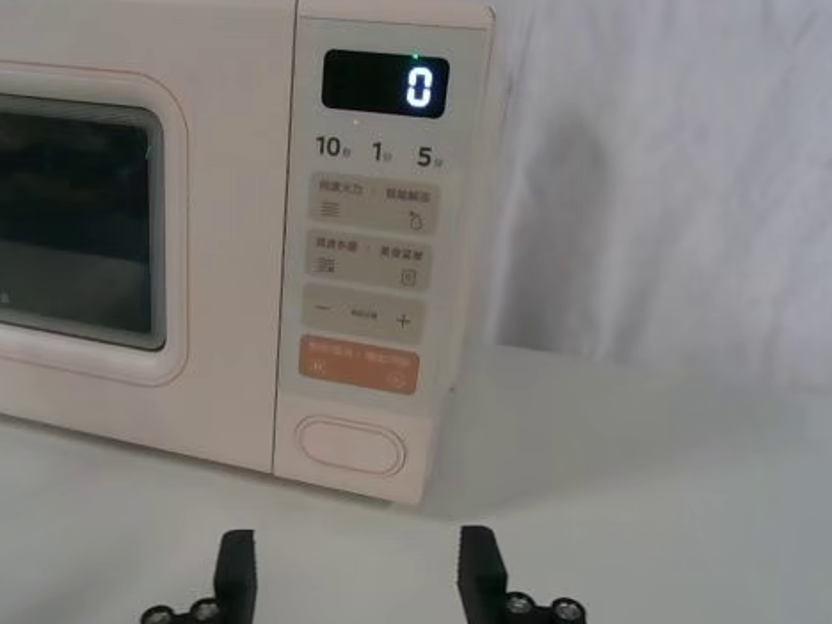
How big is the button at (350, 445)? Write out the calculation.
True size ≈ 5.9 cm
Endpoints: (295, 435), (407, 456)
Size in pixels = sqrt((407 - 295)^2 + (456 - 435)^2) = 114 px
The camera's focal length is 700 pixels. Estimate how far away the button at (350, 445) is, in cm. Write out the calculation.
Distance = focal length * true size / size in pixels = 700 * 5.9 / 114 = 36.2 cm
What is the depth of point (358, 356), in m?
0.340
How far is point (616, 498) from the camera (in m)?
0.407
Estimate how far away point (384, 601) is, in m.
0.319
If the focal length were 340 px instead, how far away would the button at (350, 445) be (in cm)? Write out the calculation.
Distance = focal length * true size / size in pixels = 340 * 5.9 / 114 = 17.6 cm
